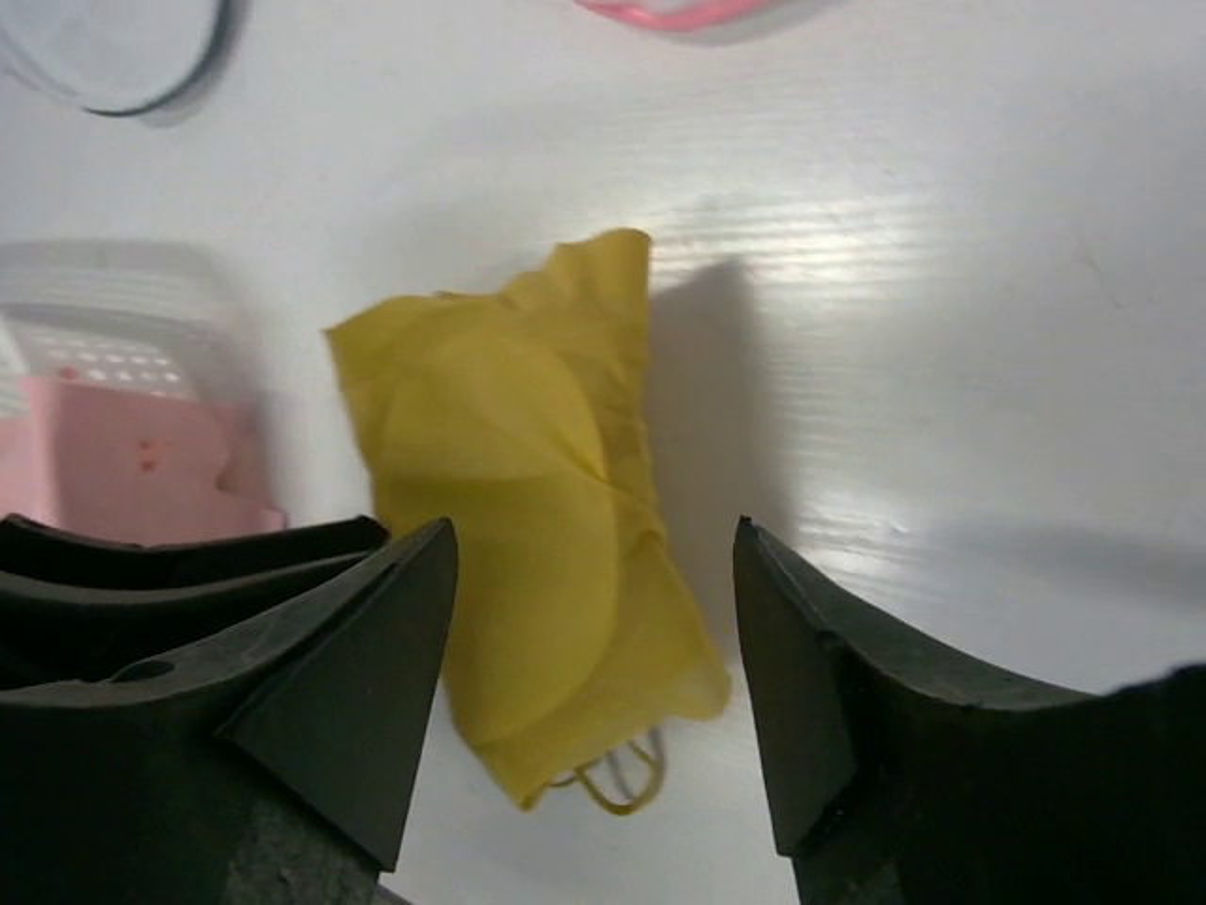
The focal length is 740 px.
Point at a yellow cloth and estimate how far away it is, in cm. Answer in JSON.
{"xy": [496, 404], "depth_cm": 21.3}
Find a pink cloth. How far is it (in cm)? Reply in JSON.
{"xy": [102, 462], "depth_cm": 31.2}
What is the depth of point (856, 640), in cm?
8.6
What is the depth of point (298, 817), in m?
0.079
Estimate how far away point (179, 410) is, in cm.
34.0
